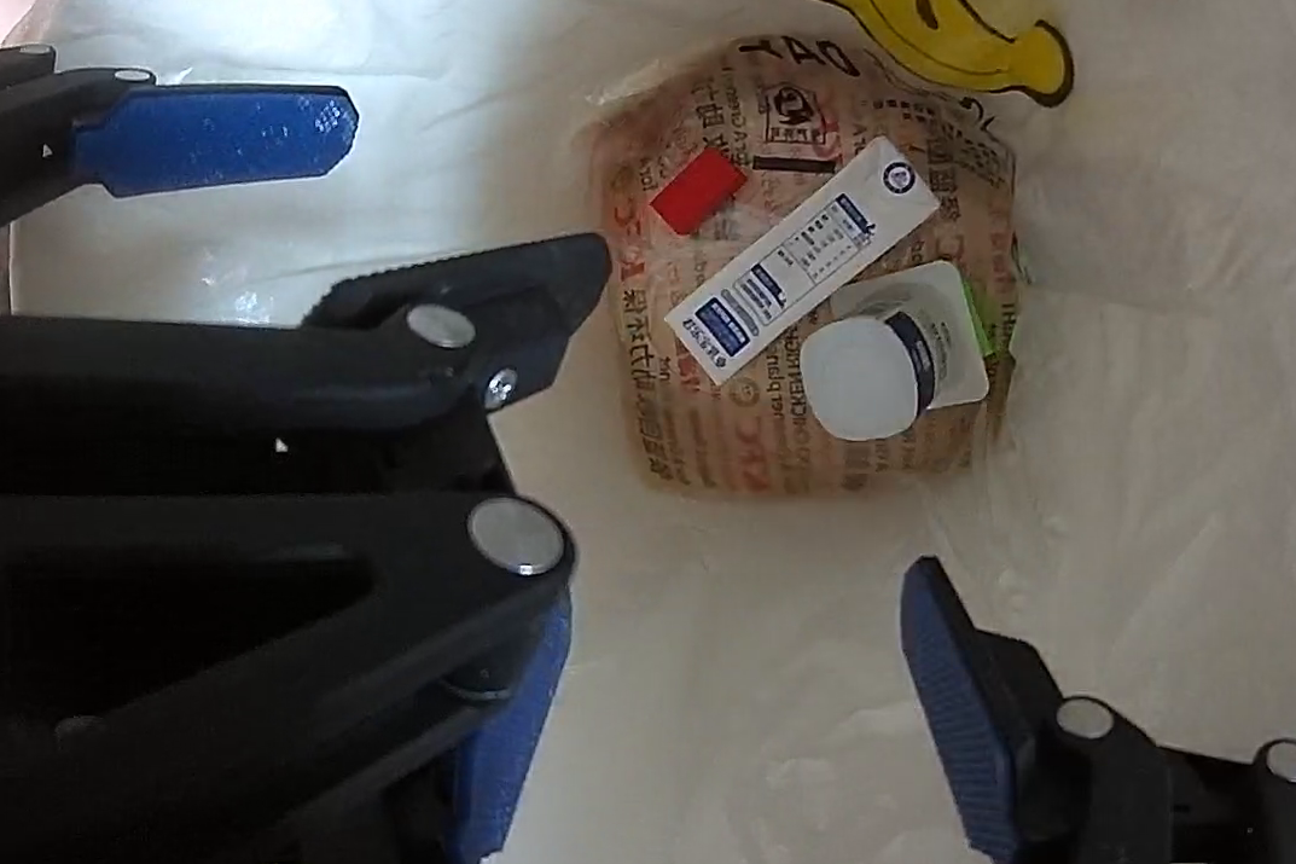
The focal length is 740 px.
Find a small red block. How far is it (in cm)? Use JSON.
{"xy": [696, 192], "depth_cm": 33.9}
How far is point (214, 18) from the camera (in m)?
0.111
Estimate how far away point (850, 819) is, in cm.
14.8
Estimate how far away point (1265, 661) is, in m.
0.080
